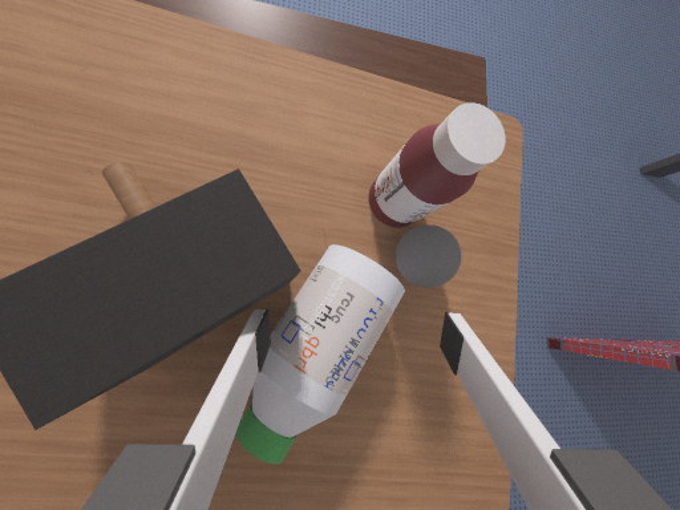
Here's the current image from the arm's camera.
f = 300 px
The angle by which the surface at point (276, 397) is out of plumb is 51 degrees.
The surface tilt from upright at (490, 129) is 90 degrees.
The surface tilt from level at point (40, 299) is 0 degrees.
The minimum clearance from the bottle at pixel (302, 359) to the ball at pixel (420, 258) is 14 mm.
